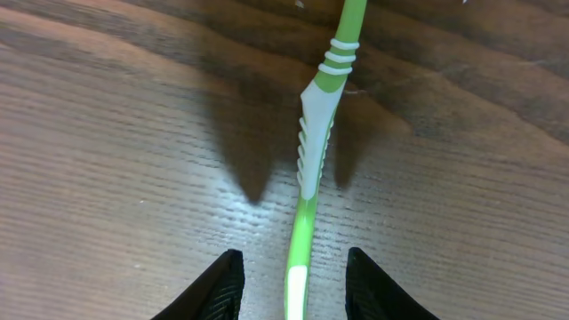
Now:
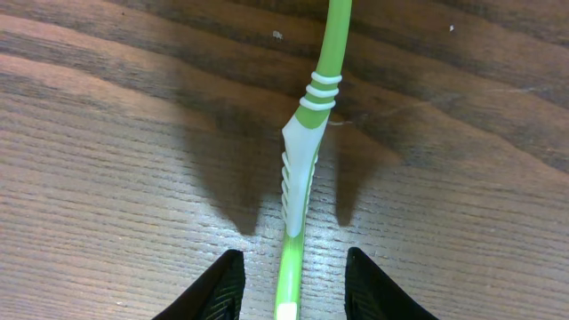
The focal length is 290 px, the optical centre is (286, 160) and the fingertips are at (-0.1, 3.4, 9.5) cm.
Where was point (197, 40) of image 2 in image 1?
[224, 8]
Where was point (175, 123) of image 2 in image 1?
[199, 88]
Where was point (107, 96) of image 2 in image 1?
[136, 61]
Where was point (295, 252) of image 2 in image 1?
[308, 220]
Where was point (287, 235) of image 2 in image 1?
[302, 198]
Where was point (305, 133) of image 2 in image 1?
[323, 97]
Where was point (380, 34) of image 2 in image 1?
[395, 5]
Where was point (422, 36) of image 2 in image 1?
[436, 7]
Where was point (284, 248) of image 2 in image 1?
[297, 215]
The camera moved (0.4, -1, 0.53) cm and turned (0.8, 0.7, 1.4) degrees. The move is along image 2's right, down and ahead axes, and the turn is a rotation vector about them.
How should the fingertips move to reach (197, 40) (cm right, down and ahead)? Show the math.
Same point in image 1: (224, 8)
Lens distortion: small
Corrected for the turn = (224, 8) rotated by (-0.8, -0.7, -1.4) degrees = (217, 14)
Disparity in y = 14 − 40 = -26 px
Pixels from centre = 14 − 160 = -146 px
Depth = (focal length × move down − pixels from centre × move ahead) / disparity = (290 × (-1) − (-146) × 0.53) / (-26) = (-290 − (-77.38)) / (-26) = -212.62 / (-26) = 8.2 cm
Right of the camera = (x − centre x) × depth / focal length = (197 − 286) × 8.2 / 290 = -2.5 cm
Down from the camera = (y − centre y) × depth / focal length = (40 − 160) × 8.2 / 290 = -3.4 cm
From the fingertips = (right, down, depth) − fingertips = (-2.5, -3.4, 8.2) − (-0.1, 3.4, 9.5) = (-2.4, -6.8, -1.3) cm
Would the fingertips close on that exact spot? no
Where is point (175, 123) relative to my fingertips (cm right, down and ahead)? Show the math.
Same point in image 1: (199, 88)
Lens distortion: small
Corrected for the turn = (199, 88) rotated by (-0.8, -0.7, -1.4) degrees = (194, 94)
Disparity in y = 94 − 123 = -29 px
Pixels from centre = 94 − 160 = -66 px
Depth = (focal length × move down − pixels from centre × move ahead) / disparity = (290 × (-1) − (-66) × 0.53) / (-29) = (-290 − (-34.98)) / (-29) = -255.02 / (-29) = 8.8 cm
Right of the camera = (x − centre x) × depth / focal length = (175 − 286) × 8.8 / 290 = -3.4 cm
Down from the camera = (y − centre y) × depth / focal length = (123 − 160) × 8.8 / 290 = -1.1 cm
From the fingertips = (right, down, depth) − fingertips = (-3.4, -1.1, 8.8) − (-0.1, 3.4, 9.5) = (-3.3, -4.5, -0.7) cm
Would the fingertips close on that exact spot? no
